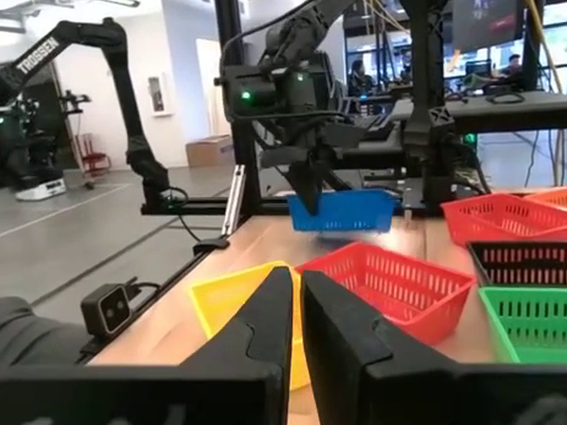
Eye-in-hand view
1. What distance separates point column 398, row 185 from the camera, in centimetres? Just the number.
85.9
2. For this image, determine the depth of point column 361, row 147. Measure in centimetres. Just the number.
111.0
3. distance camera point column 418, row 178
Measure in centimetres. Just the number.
86.1
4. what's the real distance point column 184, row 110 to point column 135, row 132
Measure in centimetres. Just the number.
442.6
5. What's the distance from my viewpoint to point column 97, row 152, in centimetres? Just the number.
488.1
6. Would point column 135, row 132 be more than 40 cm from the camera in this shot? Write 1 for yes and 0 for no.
1
